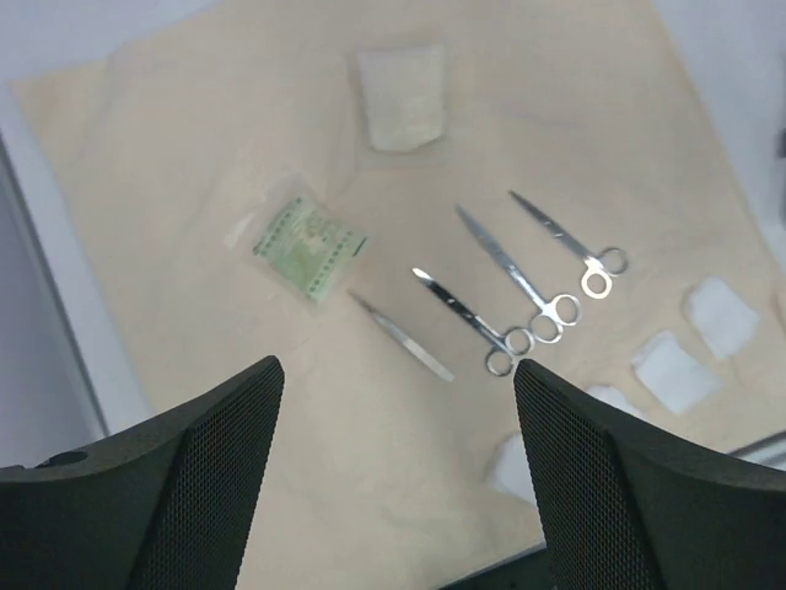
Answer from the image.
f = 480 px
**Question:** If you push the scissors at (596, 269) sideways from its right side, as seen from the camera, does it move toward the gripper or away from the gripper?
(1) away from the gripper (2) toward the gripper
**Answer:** 2

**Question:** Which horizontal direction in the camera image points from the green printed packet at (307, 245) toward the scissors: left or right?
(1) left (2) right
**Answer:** 2

